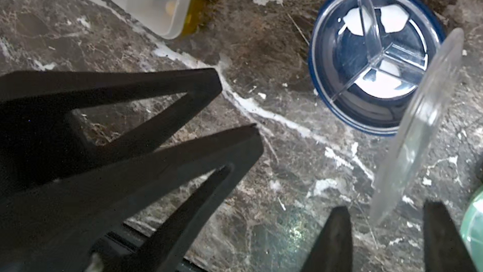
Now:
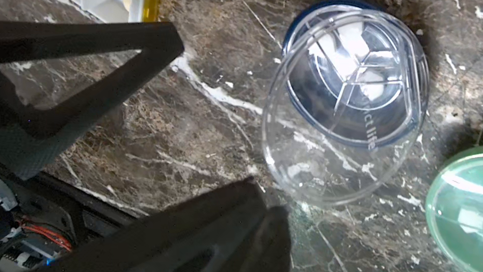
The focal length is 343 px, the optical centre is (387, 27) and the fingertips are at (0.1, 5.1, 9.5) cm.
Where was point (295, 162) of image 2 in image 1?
[323, 177]
